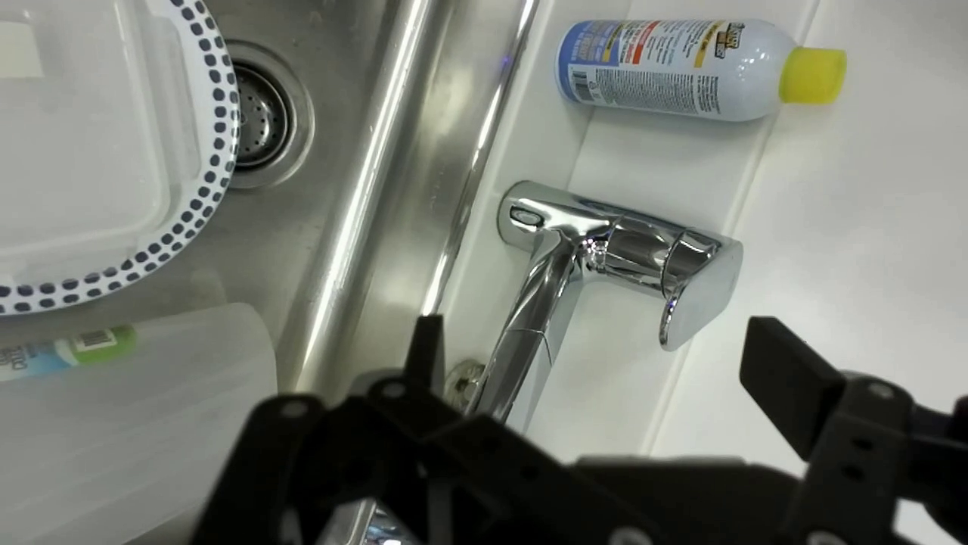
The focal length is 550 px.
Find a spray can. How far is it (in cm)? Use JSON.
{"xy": [681, 68], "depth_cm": 37.9}
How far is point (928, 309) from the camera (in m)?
0.341
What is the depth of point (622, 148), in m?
0.481
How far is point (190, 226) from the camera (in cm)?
42.1
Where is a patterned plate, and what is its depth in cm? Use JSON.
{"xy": [204, 190], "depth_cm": 42.0}
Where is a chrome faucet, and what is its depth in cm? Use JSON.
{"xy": [635, 247], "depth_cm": 38.3}
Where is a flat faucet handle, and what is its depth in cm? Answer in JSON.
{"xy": [702, 296], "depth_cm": 32.7}
